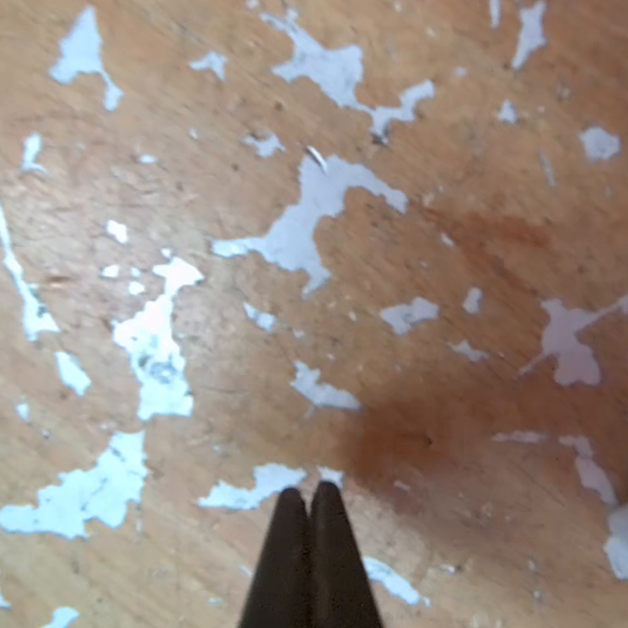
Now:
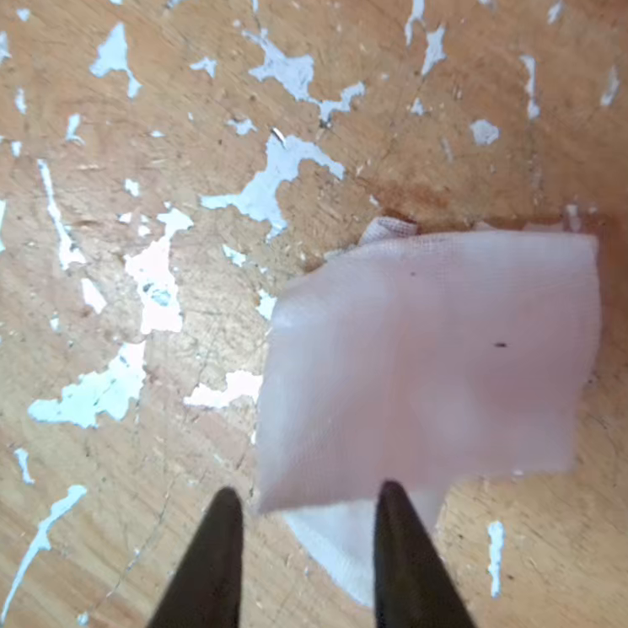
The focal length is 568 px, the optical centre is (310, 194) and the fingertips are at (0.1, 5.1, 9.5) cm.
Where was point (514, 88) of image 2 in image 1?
out of view
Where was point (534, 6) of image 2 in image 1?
out of view
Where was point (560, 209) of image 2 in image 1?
out of view
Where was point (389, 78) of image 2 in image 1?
[467, 74]
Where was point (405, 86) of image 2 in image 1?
[489, 84]
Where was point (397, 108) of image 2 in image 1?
[479, 114]
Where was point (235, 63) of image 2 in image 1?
[253, 59]
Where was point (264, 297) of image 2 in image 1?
[301, 368]
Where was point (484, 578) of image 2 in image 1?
out of view
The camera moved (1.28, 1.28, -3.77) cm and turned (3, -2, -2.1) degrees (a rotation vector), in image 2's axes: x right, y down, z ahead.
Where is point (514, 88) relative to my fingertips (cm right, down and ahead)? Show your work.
Match in image 1: out of view, so can't triangulate
Depth: about 13.4 cm
Right of the camera: about 4.8 cm
Down from the camera: about -2.3 cm
Offset = (right, down, depth) - fingertips = (4.8, -2.3, 13.4) - (0.1, 5.1, 9.5) = (4.7, -7.4, 3.9) cm
Is that point where the fingertips would close? no
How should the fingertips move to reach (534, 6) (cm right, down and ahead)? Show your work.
Match in image 1: out of view, so can't triangulate
Depth: about 13.2 cm
Right of the camera: about 5.2 cm
Down from the camera: about -4.1 cm
Offset = (right, down, depth) - fingertips = (5.2, -4.1, 13.2) - (0.1, 5.1, 9.5) = (5.1, -9.2, 3.7) cm
Is that point where the fingertips would close? no
